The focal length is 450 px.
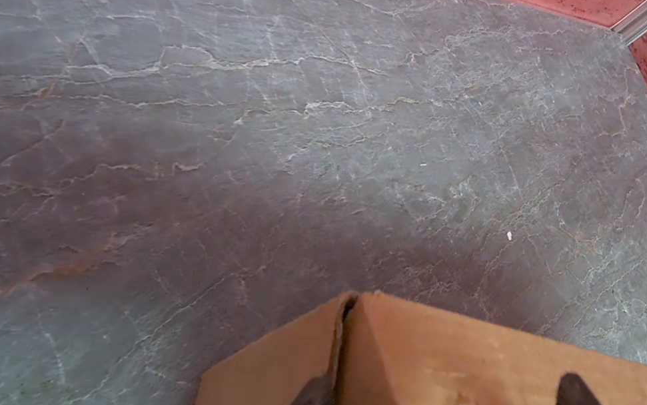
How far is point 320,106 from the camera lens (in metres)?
0.34

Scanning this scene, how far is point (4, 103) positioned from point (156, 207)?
0.274 ft

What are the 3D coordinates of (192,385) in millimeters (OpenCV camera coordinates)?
(-58, 81, 254)

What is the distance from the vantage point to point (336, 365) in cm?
11.1

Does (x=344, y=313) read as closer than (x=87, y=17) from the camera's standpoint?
Yes

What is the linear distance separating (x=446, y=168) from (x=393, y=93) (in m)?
0.08

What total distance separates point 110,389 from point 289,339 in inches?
5.16

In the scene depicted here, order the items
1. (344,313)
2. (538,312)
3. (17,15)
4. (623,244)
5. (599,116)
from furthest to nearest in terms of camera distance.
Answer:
1. (599,116)
2. (623,244)
3. (538,312)
4. (17,15)
5. (344,313)

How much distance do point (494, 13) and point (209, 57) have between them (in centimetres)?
34.6

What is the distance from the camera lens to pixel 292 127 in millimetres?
328

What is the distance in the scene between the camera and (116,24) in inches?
12.05

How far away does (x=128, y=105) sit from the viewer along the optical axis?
0.957 feet

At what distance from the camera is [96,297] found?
254 mm

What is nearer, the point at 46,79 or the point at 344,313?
the point at 344,313

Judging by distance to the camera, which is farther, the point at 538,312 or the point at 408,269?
the point at 538,312

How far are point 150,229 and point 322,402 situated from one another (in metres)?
0.20

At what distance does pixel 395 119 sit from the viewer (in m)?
0.37

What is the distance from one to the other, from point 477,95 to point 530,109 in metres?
0.08

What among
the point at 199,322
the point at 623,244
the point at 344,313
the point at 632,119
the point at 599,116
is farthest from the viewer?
the point at 632,119

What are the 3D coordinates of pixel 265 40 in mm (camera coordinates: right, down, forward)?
(-40, -113, 345)

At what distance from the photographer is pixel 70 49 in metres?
0.29

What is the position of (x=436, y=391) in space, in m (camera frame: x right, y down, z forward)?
(0.024, 0.035, 0.093)

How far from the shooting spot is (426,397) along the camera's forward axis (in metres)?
0.09
